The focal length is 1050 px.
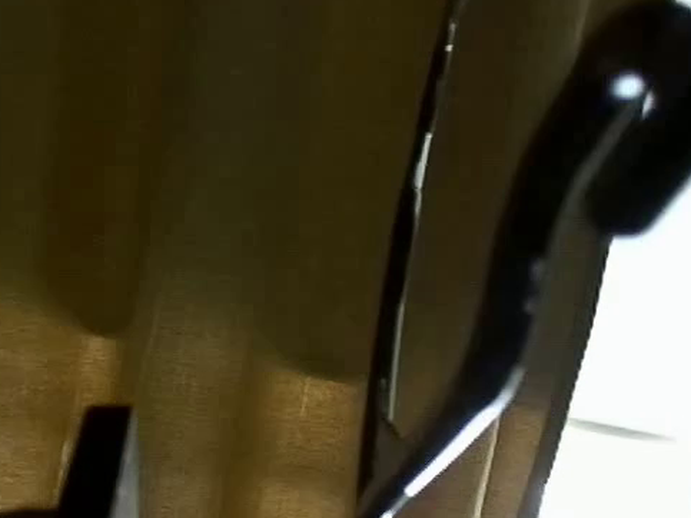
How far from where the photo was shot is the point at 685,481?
1044 mm

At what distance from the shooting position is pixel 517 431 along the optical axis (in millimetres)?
969

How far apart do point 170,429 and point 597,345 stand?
0.419m

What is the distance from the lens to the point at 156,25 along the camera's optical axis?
98.2 centimetres

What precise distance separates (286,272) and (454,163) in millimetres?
181

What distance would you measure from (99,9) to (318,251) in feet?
1.028

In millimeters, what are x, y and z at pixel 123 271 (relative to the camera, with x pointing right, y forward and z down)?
(-206, 957, 11)

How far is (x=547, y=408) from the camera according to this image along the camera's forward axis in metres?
0.981

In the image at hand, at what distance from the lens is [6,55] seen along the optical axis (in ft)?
3.241

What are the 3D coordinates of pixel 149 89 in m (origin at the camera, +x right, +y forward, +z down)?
(-0.184, 0.977, -0.159)

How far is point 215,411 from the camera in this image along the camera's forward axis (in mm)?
946

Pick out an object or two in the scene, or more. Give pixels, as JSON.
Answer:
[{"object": "black hanger", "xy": [510, 304]}]

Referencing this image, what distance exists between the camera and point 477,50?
99.1 cm

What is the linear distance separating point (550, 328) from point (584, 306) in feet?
0.123

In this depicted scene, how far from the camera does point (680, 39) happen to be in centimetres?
7.3
